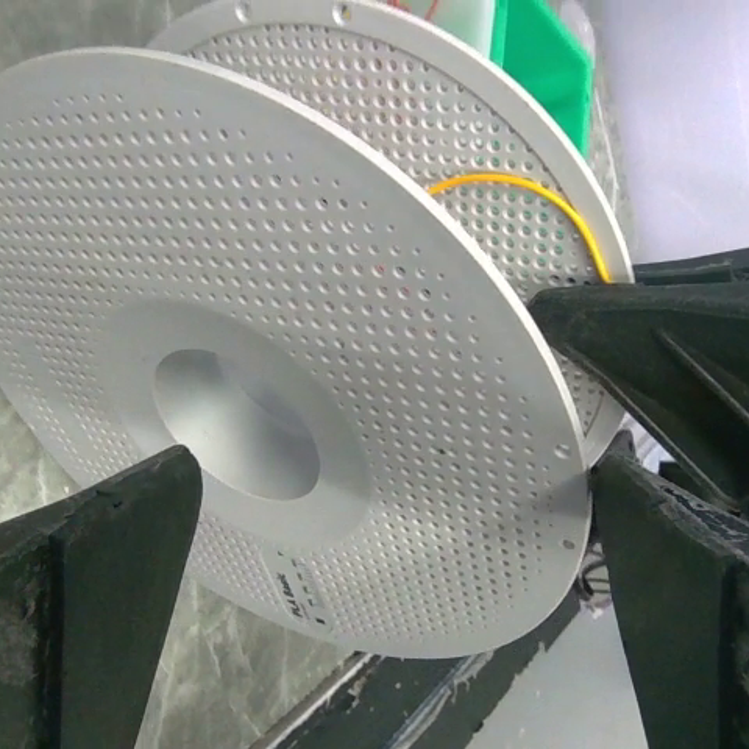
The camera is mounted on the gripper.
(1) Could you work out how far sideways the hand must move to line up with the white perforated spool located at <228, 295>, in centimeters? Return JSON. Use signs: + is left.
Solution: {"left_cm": 3.8}
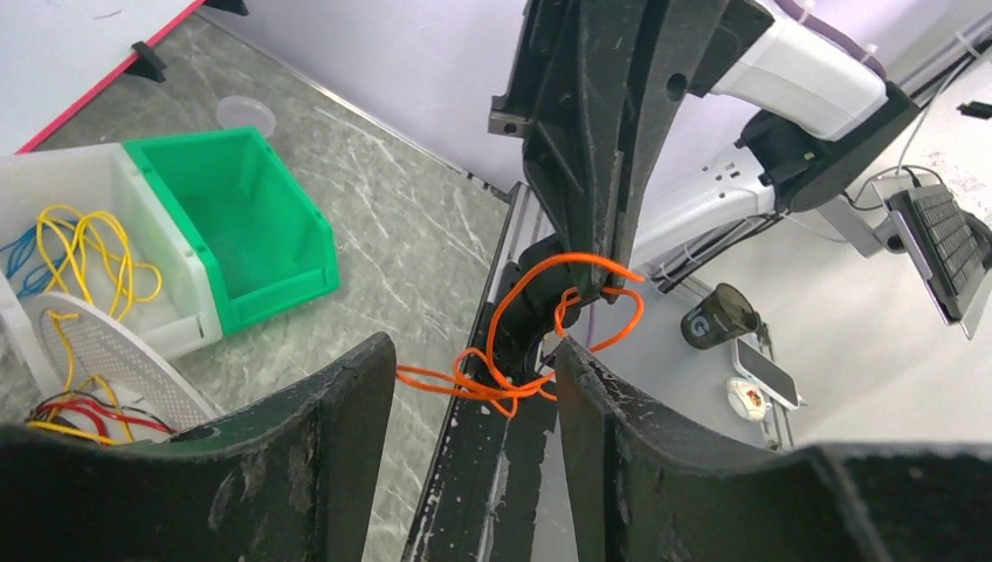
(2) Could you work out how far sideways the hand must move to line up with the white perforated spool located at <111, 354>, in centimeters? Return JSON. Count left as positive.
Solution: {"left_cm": 19.6}
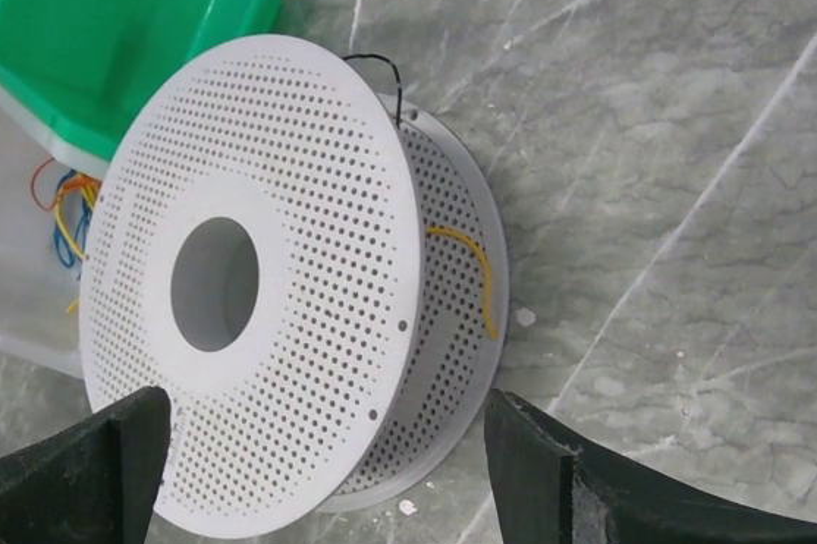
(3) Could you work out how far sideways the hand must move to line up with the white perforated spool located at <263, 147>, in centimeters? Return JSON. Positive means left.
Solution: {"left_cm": 2.8}
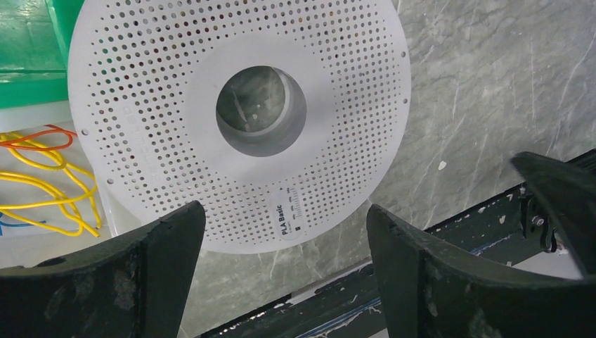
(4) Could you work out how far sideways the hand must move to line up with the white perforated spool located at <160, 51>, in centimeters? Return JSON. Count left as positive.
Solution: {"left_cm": 6.4}
